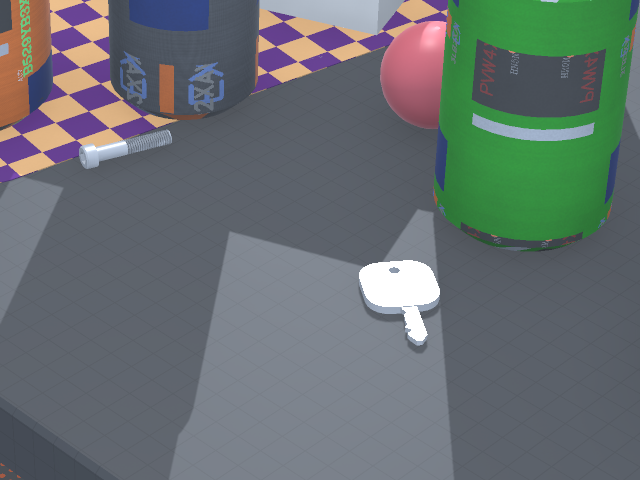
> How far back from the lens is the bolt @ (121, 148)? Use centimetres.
82.8
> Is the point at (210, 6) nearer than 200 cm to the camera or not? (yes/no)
Yes
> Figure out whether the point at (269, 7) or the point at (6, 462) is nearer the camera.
point at (6, 462)
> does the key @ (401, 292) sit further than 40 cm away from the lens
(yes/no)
Yes
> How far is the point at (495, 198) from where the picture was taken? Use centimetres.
77.4
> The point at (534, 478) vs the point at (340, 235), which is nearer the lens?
point at (534, 478)
